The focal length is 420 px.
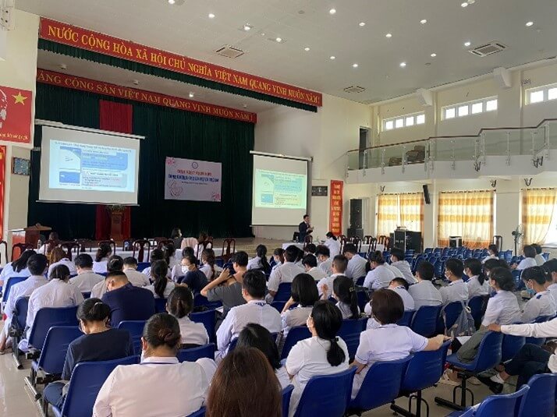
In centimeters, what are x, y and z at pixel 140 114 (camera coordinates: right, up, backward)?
(-493, 336, -1498)

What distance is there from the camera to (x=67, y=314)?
3584 mm

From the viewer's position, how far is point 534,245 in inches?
308

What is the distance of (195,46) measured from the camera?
11.4 meters

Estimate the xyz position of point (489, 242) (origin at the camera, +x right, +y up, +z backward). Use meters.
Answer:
(6.99, -1.11, -13.96)

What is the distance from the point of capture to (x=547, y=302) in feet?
12.9

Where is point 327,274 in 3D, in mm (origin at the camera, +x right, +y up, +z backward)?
(702, -954, -6062)

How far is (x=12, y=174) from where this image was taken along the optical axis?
9.38 m

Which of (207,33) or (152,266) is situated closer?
(152,266)

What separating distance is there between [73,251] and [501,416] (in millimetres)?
9001

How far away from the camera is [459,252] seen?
10.9 meters

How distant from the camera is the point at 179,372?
1.81 m

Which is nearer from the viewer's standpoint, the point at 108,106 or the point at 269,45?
the point at 269,45

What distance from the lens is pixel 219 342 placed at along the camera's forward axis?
10.1ft

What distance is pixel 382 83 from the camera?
14680 mm

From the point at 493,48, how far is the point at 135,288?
11.8 metres

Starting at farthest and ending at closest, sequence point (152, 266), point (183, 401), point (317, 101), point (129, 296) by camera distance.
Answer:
point (317, 101)
point (152, 266)
point (129, 296)
point (183, 401)

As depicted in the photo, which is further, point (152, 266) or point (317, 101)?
point (317, 101)

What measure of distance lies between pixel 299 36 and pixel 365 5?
2117 millimetres

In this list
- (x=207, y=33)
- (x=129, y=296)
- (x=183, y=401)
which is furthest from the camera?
(x=207, y=33)

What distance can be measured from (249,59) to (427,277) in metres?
9.63

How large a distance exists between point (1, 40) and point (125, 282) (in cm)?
447

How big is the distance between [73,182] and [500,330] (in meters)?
10.2
